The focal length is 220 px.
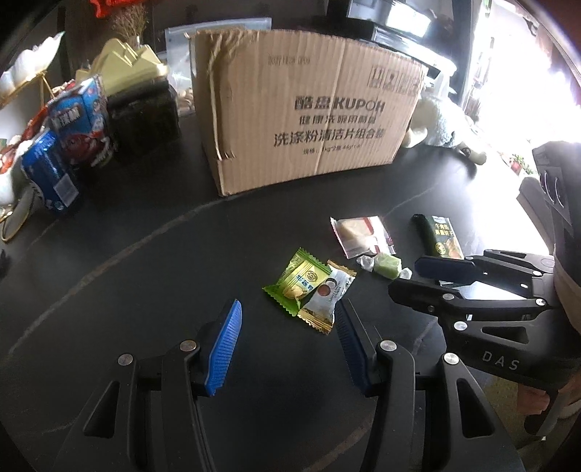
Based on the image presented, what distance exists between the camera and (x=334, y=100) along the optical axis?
160 millimetres

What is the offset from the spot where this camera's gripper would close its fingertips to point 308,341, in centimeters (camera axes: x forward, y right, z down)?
(1.7, 1.5, 3.2)

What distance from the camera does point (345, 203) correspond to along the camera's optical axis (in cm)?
22.4

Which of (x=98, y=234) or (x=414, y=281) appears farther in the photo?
(x=98, y=234)

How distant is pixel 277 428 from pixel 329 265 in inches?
5.09

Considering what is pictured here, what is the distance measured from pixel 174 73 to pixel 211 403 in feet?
1.615

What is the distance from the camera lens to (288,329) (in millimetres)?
151

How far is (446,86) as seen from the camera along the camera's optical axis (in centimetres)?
29.3

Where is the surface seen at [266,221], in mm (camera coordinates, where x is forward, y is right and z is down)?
(200, -19, -23)

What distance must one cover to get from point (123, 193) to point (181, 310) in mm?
167

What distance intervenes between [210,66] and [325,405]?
23.6 cm

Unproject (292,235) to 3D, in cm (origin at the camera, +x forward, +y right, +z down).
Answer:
(19.4, 0.4, -1.0)

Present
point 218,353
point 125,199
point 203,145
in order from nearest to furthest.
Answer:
point 218,353
point 125,199
point 203,145

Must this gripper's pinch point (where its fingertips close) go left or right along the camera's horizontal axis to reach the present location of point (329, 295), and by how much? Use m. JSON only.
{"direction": "right", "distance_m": 0.031}

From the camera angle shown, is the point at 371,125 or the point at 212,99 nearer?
the point at 212,99

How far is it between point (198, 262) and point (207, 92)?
131mm

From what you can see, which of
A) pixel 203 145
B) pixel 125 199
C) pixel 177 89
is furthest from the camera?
pixel 177 89

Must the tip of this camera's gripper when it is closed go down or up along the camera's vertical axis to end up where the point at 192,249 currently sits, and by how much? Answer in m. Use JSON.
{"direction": "up", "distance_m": 0.033}

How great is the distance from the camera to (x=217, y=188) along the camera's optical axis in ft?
0.661

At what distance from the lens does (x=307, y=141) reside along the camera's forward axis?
7.45 inches

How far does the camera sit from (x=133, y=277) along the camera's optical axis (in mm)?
155

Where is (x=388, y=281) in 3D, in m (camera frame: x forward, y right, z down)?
(0.178, 0.088, 0.031)

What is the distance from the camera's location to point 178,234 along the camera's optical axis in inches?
7.21

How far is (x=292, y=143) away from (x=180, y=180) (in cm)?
13.0

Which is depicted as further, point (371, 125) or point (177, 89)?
point (177, 89)

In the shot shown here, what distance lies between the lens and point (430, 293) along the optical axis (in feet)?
0.369

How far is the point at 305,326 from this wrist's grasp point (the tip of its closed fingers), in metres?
0.034
